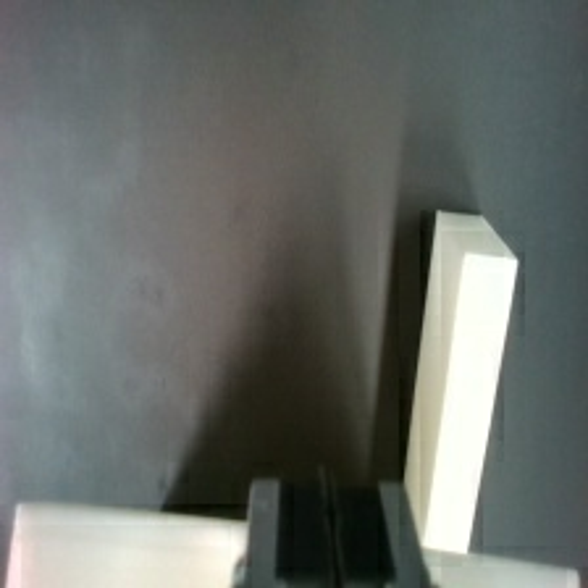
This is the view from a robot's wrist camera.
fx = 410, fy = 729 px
From the camera, how far is the point at x=174, y=497 (cm)? roughly 20.9 cm
camera to the point at x=224, y=48 distance pls
(Unit: cm) roughly 16.3 cm
Looking at this photo, would you say the point at x=350, y=358 is nearer to the camera than the point at x=434, y=59? Answer yes or no. no
the depth at the point at x=481, y=69 (cm)? roughly 16.8 cm
Tell me the distance from the viewpoint to the point at x=143, y=371. (Unit: cm) roughly 19.3 cm
What distance separates the point at x=17, y=82 from the camera (cm)? roughly 16.2 cm
Please give distance of the point at x=17, y=82 from the point at x=434, y=59. (Unit: cm) roughly 16.5 cm
